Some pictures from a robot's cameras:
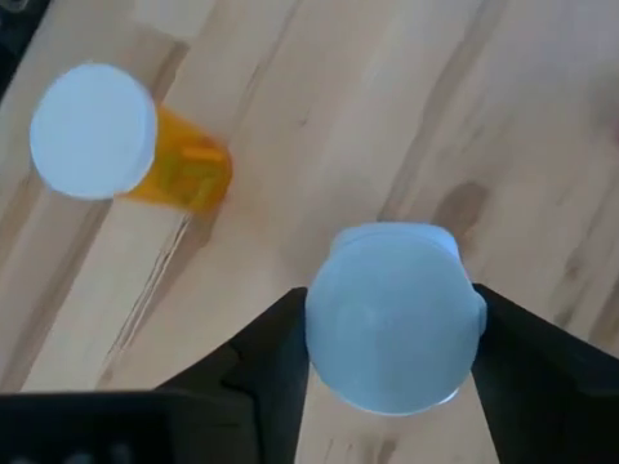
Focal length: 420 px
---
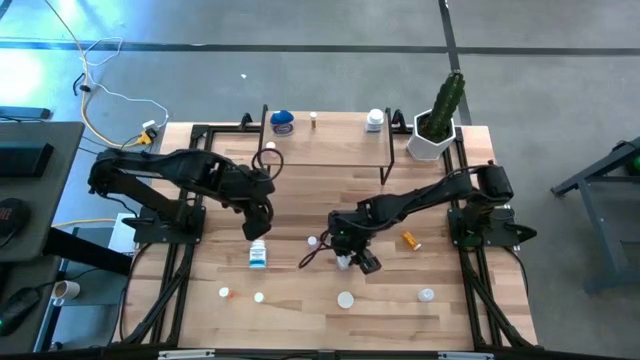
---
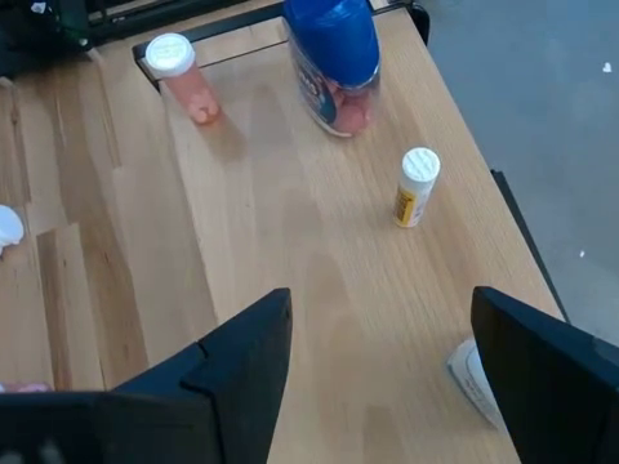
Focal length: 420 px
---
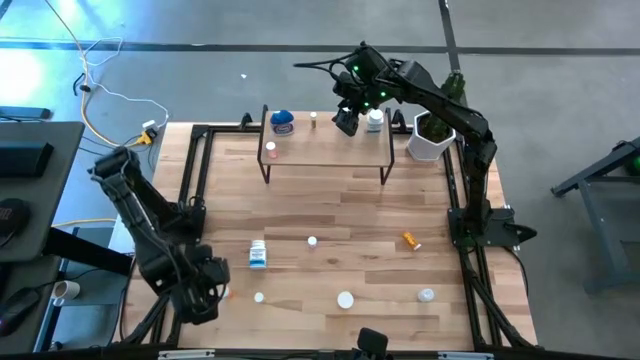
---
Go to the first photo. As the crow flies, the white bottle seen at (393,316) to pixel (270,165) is 126 mm.
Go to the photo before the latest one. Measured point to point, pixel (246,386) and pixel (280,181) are 217 mm apart.
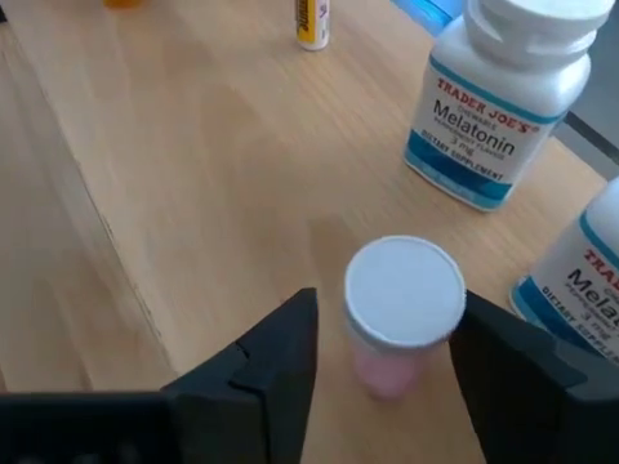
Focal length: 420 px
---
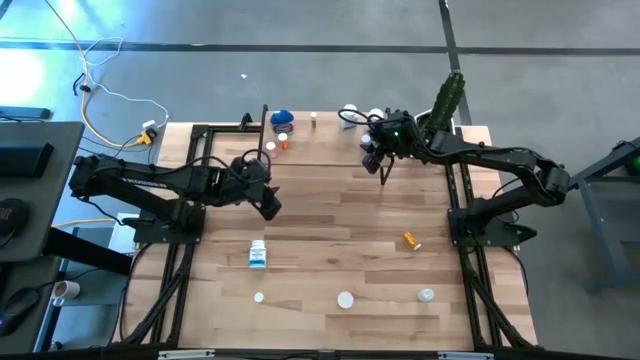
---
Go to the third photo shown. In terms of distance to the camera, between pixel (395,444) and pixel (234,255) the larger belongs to pixel (234,255).
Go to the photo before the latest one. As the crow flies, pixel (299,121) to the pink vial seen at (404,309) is 134 mm.
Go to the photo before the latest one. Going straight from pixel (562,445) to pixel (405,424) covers 84 mm.
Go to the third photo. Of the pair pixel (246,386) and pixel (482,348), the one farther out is pixel (482,348).
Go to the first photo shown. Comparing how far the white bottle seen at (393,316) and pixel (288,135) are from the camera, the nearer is the white bottle seen at (393,316).
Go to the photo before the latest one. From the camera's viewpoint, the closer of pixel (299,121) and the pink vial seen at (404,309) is the pink vial seen at (404,309).
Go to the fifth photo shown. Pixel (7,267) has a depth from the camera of 330 mm.
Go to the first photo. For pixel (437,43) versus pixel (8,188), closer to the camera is pixel (437,43).
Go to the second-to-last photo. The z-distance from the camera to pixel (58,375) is 290 mm.
